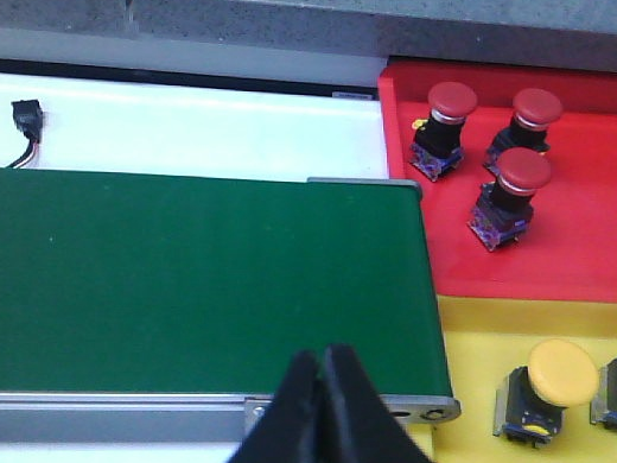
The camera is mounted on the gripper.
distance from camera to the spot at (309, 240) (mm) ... 364
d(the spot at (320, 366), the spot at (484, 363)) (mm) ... 317
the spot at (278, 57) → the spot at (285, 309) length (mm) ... 280
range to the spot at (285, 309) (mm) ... 333
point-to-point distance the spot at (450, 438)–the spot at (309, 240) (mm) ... 150
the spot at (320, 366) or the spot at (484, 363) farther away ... spot at (484, 363)
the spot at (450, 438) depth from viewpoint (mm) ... 360
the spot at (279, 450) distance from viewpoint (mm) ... 77
